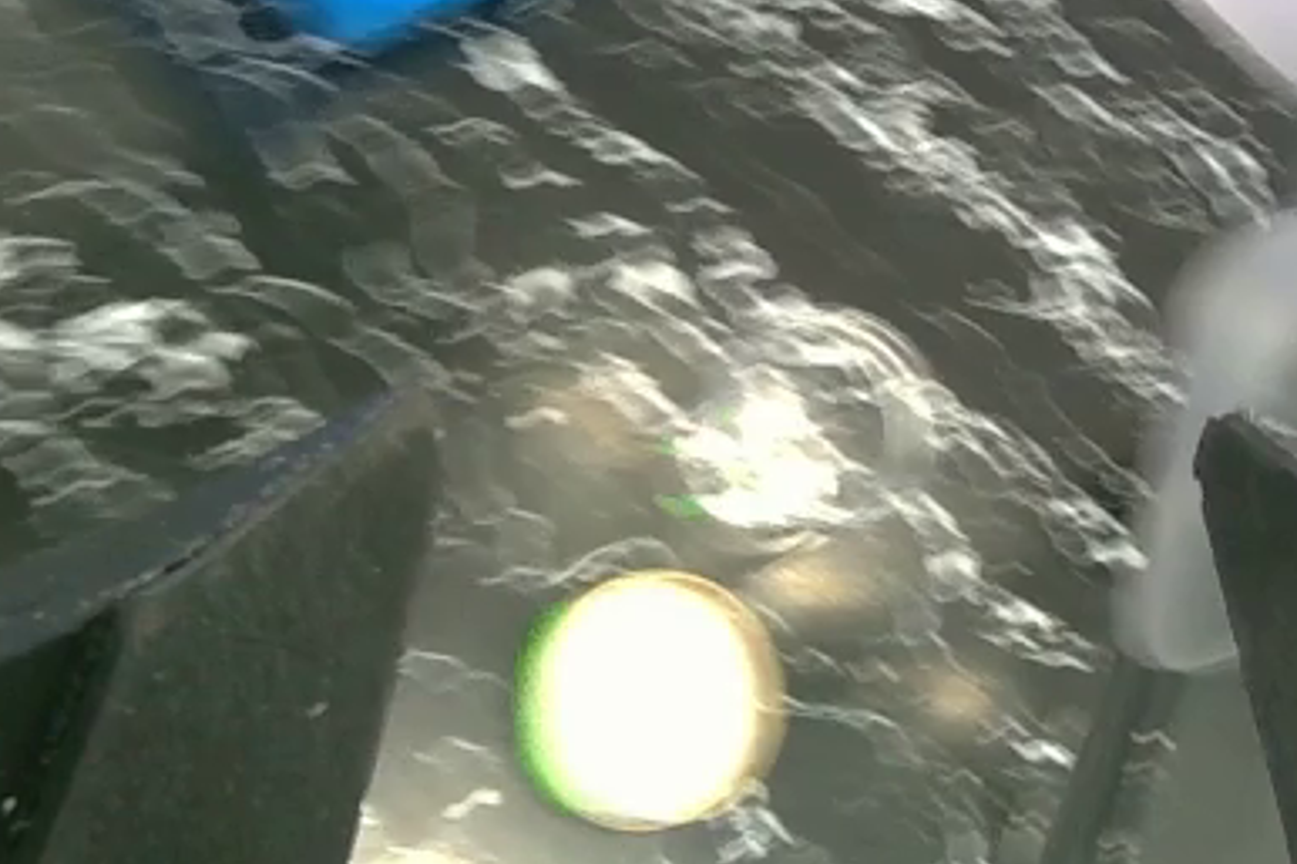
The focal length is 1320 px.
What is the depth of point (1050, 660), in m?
0.56
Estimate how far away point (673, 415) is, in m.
0.52
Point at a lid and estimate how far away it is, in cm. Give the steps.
Pixel: (646, 694)
Endpoints: (517, 722), (782, 678)
Size in pixels = √((782 - 517)² + (722 - 678)²) = 269 px
Physical size ≈ 10.2 cm
Distance from the camera = focal length × physical size / size in pixels = 1320 × 10.2 / 269 = 50.1 cm
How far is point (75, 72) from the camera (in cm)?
45.9
